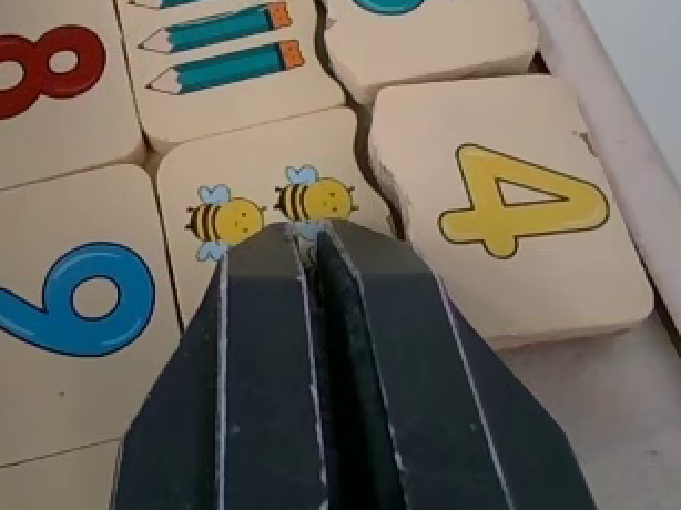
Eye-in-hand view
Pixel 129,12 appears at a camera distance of 0.12 metres.
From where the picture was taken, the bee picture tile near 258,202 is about 0.11 metres away.
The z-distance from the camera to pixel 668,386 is 0.10 metres.
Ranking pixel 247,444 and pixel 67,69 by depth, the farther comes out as pixel 67,69.
